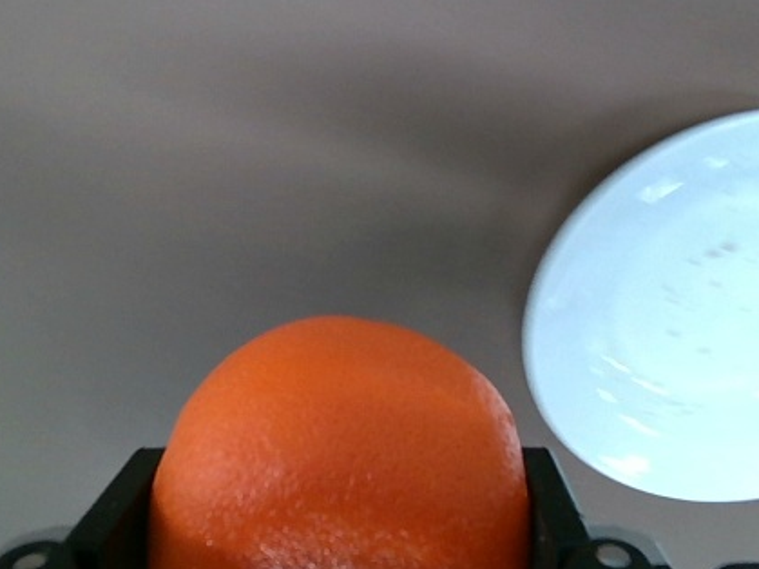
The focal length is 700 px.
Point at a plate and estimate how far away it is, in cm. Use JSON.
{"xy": [741, 321], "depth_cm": 37.2}
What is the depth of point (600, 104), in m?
0.332
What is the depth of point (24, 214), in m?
0.358
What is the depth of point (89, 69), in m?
0.328
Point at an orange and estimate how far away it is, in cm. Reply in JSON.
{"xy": [339, 488], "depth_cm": 12.0}
